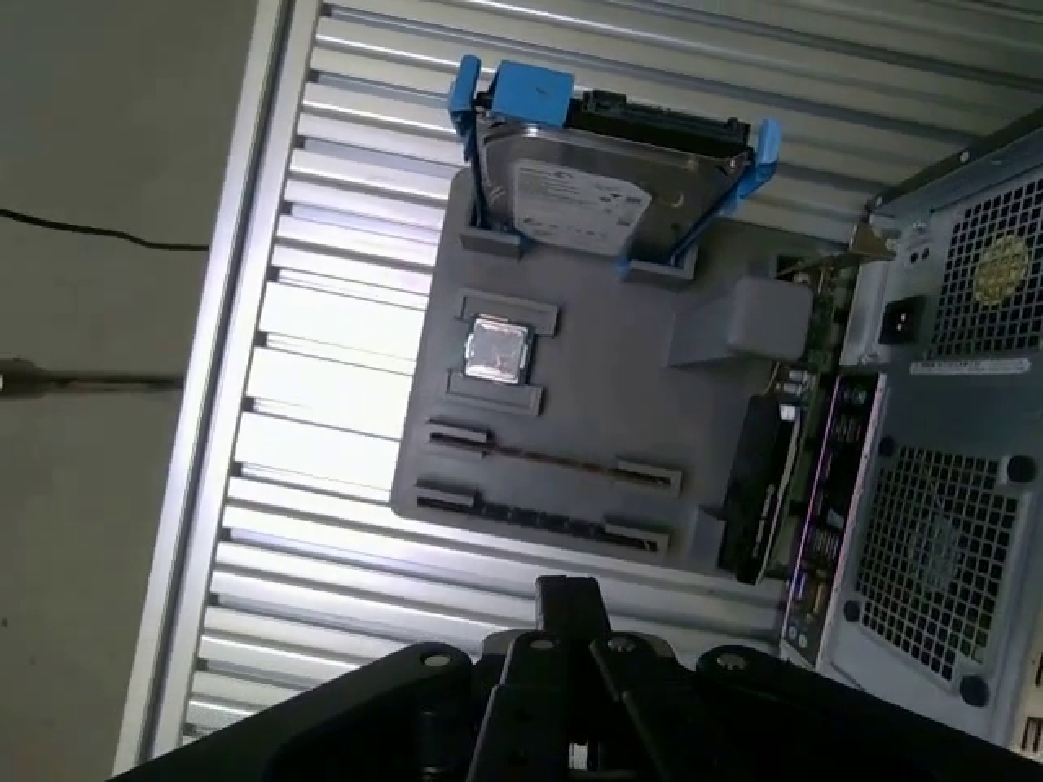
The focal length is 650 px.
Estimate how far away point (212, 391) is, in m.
0.381
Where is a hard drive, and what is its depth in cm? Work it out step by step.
Location: (595, 171)
Edge pixels: (461, 137), (741, 201)
Size in pixels = √((741 − 461)² + (201 − 137)²) = 287 px
True size ≈ 11.2 cm
Depth = focal length × true size ÷ size in pixels = 650 × 11.2 ÷ 287 = 25.4 cm
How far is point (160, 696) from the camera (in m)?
0.385
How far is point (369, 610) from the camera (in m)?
0.382
